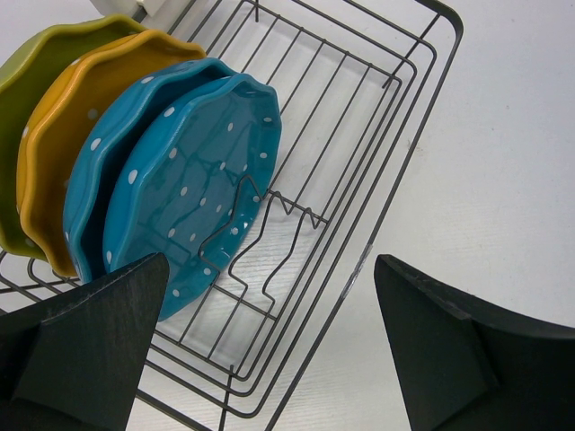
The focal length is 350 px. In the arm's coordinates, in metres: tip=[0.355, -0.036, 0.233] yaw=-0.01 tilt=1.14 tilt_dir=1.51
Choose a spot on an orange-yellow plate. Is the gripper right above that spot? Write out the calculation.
Orange-yellow plate: pixel (63, 120)
Spot straight below the gripper: (255, 291)
Error right in the image ≈ -0.113 m
Error up in the image ≈ 0.079 m
Image right, in the arm's axes = (cos(yaw), sin(yaw)) = (cos(-0.01), sin(-0.01)) = (1.000, -0.010)
Image up, in the arm's axes = (-sin(yaw), cos(yaw)) = (0.010, 1.000)
Move = error right * image right + error up * image up = -0.113 * (1.000, -0.010) + 0.079 * (0.010, 1.000) = (-0.112, 0.080) m
Target = tip + move = (0.355, -0.036) + (-0.112, 0.080) = (0.243, 0.044) m
Length of the move = sqrt((-0.112)^2 + 0.080^2) = 0.138 m
Lined up (within 0.02 m)? 0.138 >= 0.02, so no
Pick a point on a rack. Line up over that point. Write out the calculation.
Rack: pixel (358, 89)
Spot straight below the gripper: (255, 291)
Error right in the image ≈ 0.114 m
Error up in the image ≈ 0.235 m
Image right, in the arm's axes = (cos(yaw), sin(yaw)) = (cos(-0.01), sin(-0.01)) = (1.000, -0.010)
Image up, in the arm's axes = (-sin(yaw), cos(yaw)) = (0.010, 1.000)
Move = error right * image right + error up * image up = 0.114 * (1.000, -0.010) + 0.235 * (0.010, 1.000) = (0.116, 0.234) m
Target = tip + move = (0.355, -0.036) + (0.116, 0.234) = (0.471, 0.198) m
Length of the move = sqrt(0.116^2 + 0.234^2) = 0.261 m
Lined up before the move (within 0.02 m)? 0.261 >= 0.02, so no
